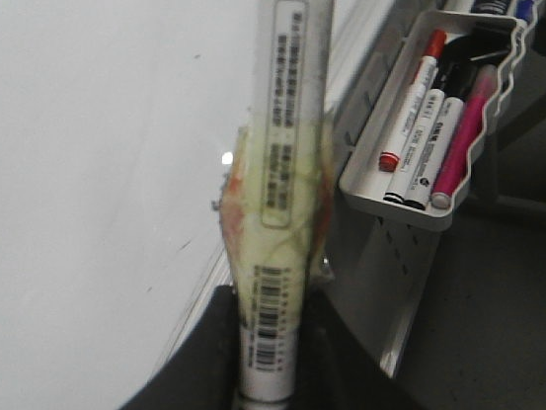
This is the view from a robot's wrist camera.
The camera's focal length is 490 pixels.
Ranking pixel x=347, y=408 and pixel x=52, y=98 by distance from the camera, which comes out farther? Answer: I think pixel x=52, y=98.
Ranking pixel x=47, y=41 and pixel x=424, y=189 by distance from the camera, which comes out farther? Answer: I think pixel x=424, y=189.
Ranking pixel x=338, y=321 and pixel x=194, y=261 by distance from the camera, which comes out farther? Answer: I think pixel x=194, y=261.
what depth is pixel x=348, y=65 at
Measure in cm. Answer: Roughly 25.2 centimeters from the viewpoint.
